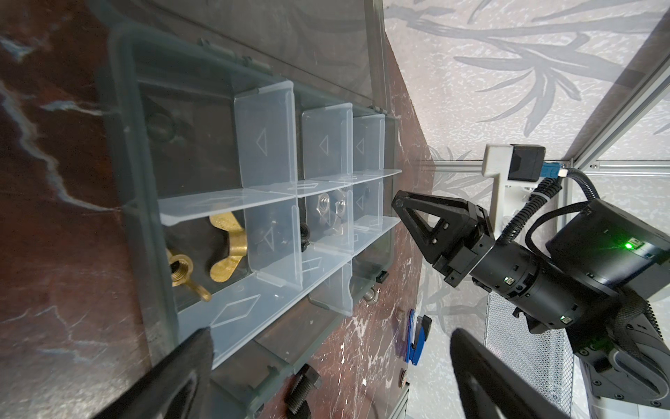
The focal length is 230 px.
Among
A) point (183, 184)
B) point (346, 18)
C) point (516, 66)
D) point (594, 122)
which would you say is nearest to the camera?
point (183, 184)

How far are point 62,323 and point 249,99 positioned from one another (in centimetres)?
14.4

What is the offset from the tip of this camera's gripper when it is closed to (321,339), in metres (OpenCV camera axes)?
(-0.011, 0.059, 0.116)

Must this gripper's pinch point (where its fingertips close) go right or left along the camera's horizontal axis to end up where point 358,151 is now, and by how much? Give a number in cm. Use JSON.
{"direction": "right", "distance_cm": 3.0}

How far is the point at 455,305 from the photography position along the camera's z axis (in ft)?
2.573

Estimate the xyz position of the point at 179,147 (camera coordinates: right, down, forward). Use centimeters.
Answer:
(-9.3, -3.4, 14.1)

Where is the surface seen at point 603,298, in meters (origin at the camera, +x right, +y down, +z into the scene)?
(0.254, 0.079, 0.220)

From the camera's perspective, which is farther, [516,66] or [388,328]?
[388,328]

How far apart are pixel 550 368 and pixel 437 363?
296 mm

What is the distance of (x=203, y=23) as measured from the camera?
146mm

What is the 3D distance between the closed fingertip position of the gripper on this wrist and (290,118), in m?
0.114

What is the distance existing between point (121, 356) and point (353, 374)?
36.1 centimetres

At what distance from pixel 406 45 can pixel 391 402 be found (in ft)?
2.574

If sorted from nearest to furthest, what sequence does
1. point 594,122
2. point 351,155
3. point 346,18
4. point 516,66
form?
point 351,155
point 346,18
point 516,66
point 594,122

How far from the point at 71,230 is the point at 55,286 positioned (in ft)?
0.077

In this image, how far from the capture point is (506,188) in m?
0.239

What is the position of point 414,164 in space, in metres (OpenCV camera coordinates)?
(0.208, -0.105, 0.611)

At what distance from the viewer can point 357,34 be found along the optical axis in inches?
11.87

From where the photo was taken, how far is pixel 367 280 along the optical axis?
0.297 metres

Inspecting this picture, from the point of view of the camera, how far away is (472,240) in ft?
0.806

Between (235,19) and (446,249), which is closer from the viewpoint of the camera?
(235,19)

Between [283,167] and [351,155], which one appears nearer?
[283,167]

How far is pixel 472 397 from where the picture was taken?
3.19 inches

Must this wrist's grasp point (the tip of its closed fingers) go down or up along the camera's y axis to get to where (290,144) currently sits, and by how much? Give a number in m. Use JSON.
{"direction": "up", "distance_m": 0.087}

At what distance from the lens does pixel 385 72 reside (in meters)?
0.391

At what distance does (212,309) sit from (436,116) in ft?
2.178

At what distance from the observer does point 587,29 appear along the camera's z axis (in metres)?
0.355
